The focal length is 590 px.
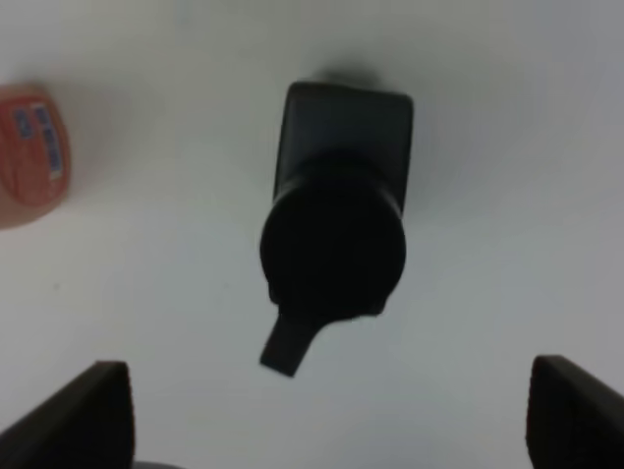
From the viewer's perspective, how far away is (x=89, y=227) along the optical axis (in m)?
0.268

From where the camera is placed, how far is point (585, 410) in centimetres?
9.5

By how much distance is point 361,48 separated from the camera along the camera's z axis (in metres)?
0.247

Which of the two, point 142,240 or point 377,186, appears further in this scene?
point 142,240

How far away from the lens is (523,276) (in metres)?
0.273

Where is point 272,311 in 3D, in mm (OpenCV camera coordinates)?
(-19, 36, 279)

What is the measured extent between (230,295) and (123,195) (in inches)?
2.60

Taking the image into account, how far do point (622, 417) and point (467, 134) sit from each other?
7.10 inches

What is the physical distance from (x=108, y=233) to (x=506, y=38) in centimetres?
19.1

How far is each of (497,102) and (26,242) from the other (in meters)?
0.217

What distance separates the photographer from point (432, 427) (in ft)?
0.968

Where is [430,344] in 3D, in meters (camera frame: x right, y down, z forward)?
(0.057, 0.053, 0.283)

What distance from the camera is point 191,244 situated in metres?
0.270

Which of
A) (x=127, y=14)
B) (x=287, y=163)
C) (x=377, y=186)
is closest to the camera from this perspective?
(x=377, y=186)

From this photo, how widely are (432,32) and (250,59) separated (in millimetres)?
76

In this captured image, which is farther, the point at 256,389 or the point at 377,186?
the point at 256,389

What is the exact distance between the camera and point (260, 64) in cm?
24.9

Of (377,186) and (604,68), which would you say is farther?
(604,68)

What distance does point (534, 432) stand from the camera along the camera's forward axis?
11.6 centimetres

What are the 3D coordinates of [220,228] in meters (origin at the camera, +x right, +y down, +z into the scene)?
(-0.041, -0.003, 0.268)

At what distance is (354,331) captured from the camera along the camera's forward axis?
28.2 centimetres

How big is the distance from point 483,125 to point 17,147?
0.608 feet

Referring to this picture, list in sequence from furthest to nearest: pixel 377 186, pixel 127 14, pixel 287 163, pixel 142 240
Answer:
pixel 142 240 > pixel 127 14 > pixel 287 163 > pixel 377 186
